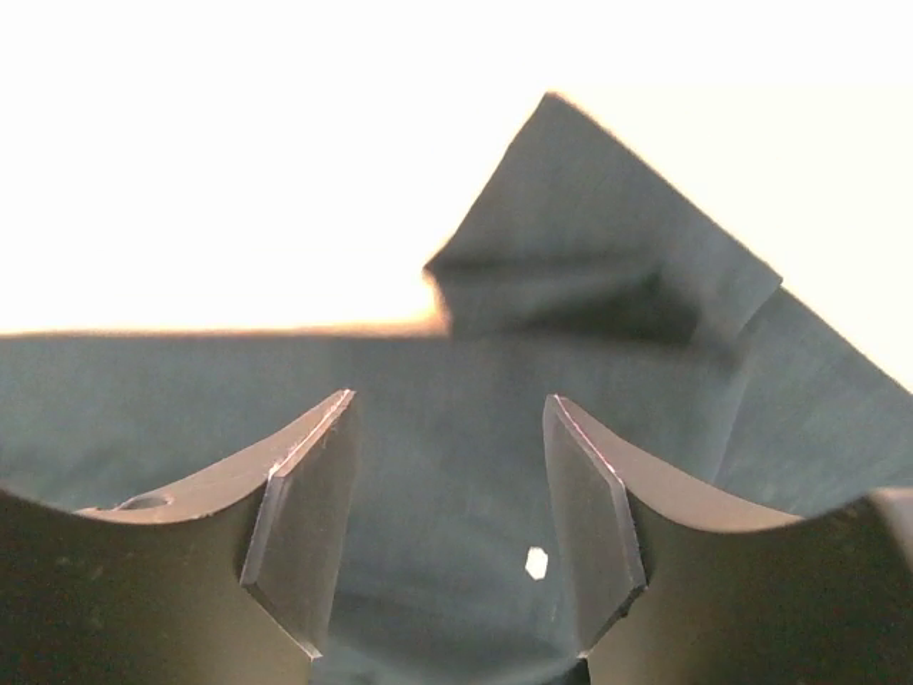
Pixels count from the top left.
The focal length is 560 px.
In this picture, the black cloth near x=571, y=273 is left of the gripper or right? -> right
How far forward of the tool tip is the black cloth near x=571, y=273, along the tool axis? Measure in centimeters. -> about 5.4 centimeters
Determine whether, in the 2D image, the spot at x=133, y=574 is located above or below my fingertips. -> below
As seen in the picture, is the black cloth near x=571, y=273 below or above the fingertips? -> above
